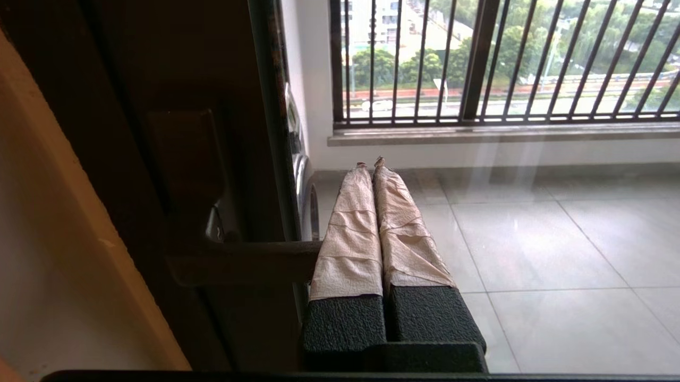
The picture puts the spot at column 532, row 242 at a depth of 1.78 m.
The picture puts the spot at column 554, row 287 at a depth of 1.54 m.
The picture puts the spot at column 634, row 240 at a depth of 1.73 m.
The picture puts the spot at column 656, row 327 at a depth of 1.35 m.
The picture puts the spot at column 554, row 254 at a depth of 1.70 m.
